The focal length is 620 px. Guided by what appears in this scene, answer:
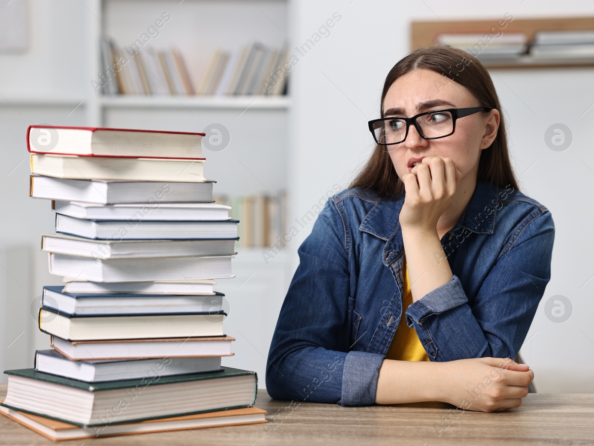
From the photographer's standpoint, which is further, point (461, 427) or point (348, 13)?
point (348, 13)

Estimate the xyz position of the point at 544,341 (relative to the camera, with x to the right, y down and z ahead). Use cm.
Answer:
(113, 54, 281)

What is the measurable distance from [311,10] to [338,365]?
7.20ft

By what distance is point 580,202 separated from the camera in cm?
282

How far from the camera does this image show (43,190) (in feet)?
3.01

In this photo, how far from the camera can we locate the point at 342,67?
114 inches

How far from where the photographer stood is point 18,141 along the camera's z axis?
336 centimetres

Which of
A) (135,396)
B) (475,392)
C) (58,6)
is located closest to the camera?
(135,396)

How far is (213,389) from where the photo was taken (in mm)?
876

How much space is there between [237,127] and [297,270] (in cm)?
214

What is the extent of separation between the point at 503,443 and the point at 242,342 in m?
2.36

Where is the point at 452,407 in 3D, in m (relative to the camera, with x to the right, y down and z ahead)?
(0.26, 0.31, 1.04)

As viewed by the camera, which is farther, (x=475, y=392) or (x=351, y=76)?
(x=351, y=76)

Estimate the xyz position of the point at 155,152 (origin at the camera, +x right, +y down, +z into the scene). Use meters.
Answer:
(-0.20, -0.10, 0.88)

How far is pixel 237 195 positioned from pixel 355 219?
201cm

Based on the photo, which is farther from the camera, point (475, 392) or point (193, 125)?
point (193, 125)

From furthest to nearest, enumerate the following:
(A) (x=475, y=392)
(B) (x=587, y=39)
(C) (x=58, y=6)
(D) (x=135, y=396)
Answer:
(C) (x=58, y=6) > (B) (x=587, y=39) > (A) (x=475, y=392) > (D) (x=135, y=396)

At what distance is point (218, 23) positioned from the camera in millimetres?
3323

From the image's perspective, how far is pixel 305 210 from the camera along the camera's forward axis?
2928mm

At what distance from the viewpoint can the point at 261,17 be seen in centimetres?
331

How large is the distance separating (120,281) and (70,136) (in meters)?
0.21

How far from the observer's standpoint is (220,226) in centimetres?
89

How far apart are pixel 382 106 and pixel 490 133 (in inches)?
10.1
